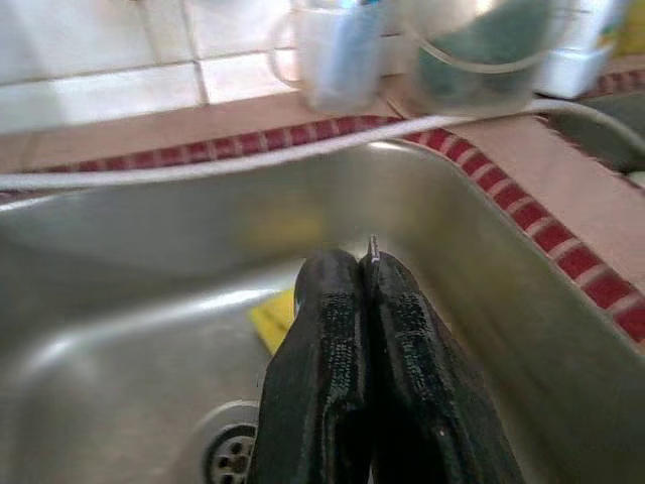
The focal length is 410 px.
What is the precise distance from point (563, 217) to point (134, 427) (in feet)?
1.149

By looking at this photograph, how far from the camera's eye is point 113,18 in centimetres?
29.8

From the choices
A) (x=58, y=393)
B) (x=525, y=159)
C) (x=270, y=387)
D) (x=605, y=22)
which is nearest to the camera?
(x=270, y=387)

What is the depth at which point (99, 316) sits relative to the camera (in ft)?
1.159

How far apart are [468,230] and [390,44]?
16.4 cm

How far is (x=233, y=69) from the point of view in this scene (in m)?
0.345

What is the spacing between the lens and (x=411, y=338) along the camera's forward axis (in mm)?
63

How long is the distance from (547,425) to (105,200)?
33.5 cm

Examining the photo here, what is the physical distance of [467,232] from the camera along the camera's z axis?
0.962ft

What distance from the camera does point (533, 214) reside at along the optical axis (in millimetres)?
243

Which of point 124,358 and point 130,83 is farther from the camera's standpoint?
point 124,358

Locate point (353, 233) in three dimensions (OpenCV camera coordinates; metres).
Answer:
(0.027, -0.006, 0.377)

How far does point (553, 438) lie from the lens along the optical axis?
0.249 meters

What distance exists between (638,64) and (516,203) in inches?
11.17

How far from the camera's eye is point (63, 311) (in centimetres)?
33.5

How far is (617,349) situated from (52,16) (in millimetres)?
407

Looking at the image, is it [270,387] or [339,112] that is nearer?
[270,387]

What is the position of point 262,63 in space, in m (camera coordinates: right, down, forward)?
(-0.053, -0.152, 0.347)

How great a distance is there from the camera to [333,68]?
0.305 m

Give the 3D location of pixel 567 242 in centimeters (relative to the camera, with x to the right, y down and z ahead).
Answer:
(13.6, 0.2, 22.4)

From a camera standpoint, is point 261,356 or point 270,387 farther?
point 261,356

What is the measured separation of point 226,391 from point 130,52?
0.284 meters

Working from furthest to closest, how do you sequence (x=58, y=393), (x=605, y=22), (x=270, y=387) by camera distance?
(x=58, y=393), (x=605, y=22), (x=270, y=387)
